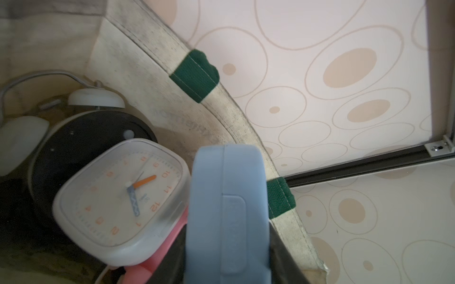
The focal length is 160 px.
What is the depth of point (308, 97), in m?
0.255
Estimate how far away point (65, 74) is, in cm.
14.2
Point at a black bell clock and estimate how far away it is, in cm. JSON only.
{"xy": [81, 147], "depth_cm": 14.3}
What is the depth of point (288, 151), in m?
0.410
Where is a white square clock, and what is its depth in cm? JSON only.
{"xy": [123, 194], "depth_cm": 13.4}
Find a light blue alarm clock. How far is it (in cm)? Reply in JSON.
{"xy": [226, 209], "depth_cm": 7.6}
